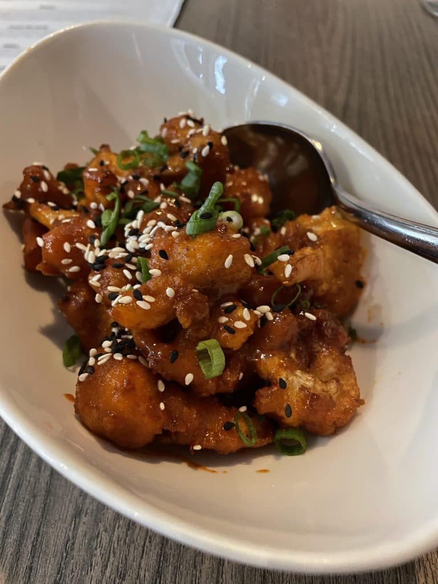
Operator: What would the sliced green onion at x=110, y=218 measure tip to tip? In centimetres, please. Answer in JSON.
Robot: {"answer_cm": 2}
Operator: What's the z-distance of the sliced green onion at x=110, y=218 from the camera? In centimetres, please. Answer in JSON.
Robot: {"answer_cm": 24}
